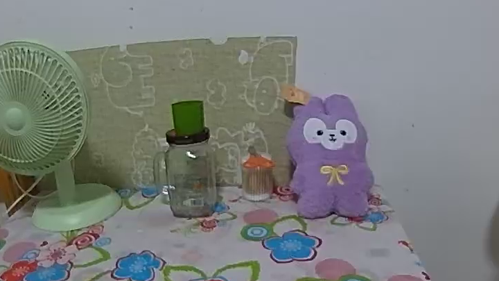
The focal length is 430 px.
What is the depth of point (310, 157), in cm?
69.9
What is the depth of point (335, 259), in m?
0.586
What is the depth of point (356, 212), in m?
0.692
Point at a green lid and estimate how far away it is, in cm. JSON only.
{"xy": [187, 111], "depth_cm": 65.4}
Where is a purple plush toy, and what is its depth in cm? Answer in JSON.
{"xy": [326, 139], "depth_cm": 69.9}
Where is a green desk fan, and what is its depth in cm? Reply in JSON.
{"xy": [25, 92], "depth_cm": 53.5}
